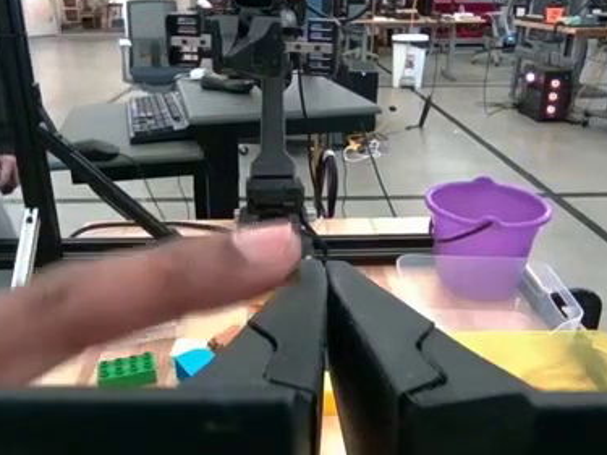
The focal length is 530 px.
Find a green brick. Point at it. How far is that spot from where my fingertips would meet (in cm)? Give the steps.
Where the fingertips would meet: pixel (327, 280), depth ~ 10.9 cm
Green brick: pixel (125, 373), depth ~ 58.3 cm
Ahead = object depth - fingertip depth = 58.3 - 10.9 = 47.4 cm
Right of the fingertips ~ -17.8 cm
Down from the fingertips ~ 18.4 cm
Straight-line distance = sqrt(ahead**2 + right**2 + down**2) = sqrt(47.4**2 + (-17.8)**2 + 18.4**2) = 53.9 cm
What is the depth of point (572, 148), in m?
4.036
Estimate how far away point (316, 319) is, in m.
0.078
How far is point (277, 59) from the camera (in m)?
0.530
